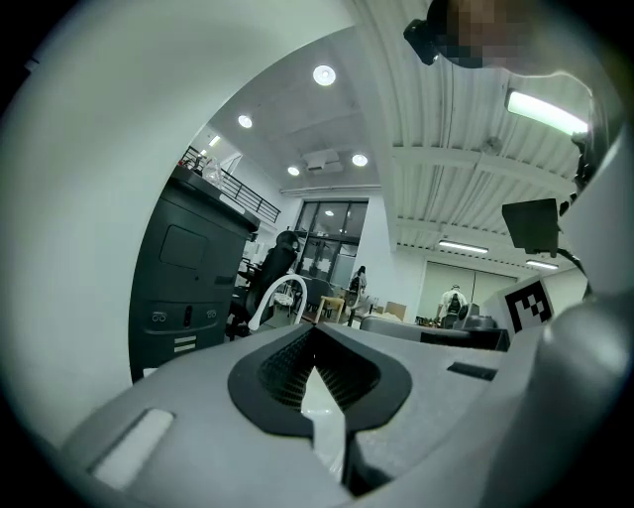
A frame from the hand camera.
- what is distance of the spot at (236, 135) to the camera
(in m) No need to be exact. Answer in a sentence.
- It's 4.4 meters away.
- Does the gap between the lens and the spot at (252, 156) exceed 2.7 meters? Reply YES or NO.
- YES
- From the camera's point of view, how much farther is the spot at (447, 267) than the spot at (303, 290) in m? No need to be exact. Tell me briefly.
- By about 3.6 meters.
- Depth to the spot at (403, 154), please. (in m) No need to be exact. Tell me briefly.
- Roughly 1.6 meters.
- How far from the spot at (236, 135) is the spot at (283, 172) in m? No need to be exact. Tell me briefly.
- Roughly 2.6 meters.
- Is it the spot at (406, 143) or the spot at (283, 172) that's closer to the camera? Answer in a sentence.
- The spot at (406, 143) is the nearer one.
- Based on this photo, what's the distance between the spot at (406, 143) and the spot at (252, 156) in m? No need to be exact. Answer in a sentence.
- I'd say 6.1 meters.
- For the log: distance between the spot at (447, 267) and the spot at (303, 290) in m? No need to be exact. Tell me briefly.
- 5.8 meters or so.
